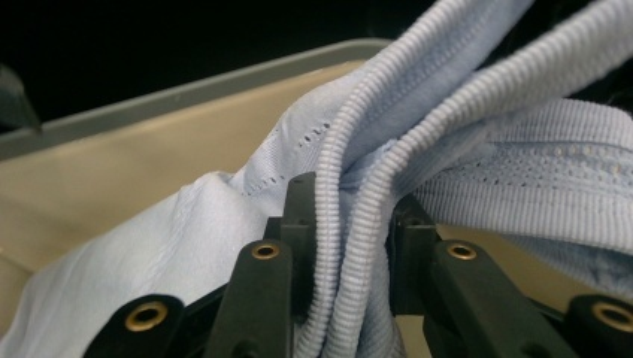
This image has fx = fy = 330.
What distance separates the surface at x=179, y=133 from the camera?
Around 18.4cm
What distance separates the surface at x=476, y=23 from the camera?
Around 7.6cm
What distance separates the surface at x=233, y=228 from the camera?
Around 11.5cm
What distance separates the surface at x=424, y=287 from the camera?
Around 7.4cm
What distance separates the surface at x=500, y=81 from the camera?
Around 7.1cm
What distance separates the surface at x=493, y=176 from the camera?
Around 9.4cm
